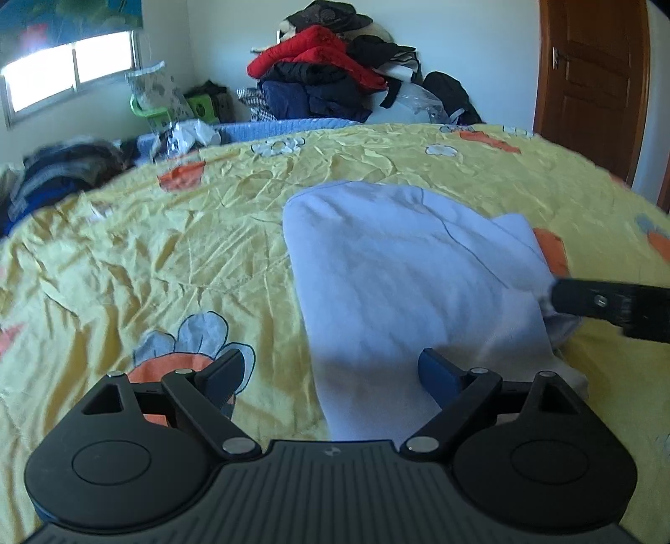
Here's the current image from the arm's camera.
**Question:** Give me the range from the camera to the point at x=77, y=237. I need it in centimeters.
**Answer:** 32.8 centimeters

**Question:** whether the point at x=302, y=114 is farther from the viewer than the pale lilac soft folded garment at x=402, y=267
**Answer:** yes

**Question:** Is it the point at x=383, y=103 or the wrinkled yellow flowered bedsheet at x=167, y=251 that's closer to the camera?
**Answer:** the wrinkled yellow flowered bedsheet at x=167, y=251

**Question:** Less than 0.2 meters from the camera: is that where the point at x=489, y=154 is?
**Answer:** no

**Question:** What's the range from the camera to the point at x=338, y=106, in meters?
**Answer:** 1.302 meters

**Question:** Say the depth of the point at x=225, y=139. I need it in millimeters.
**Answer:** 732 millimeters

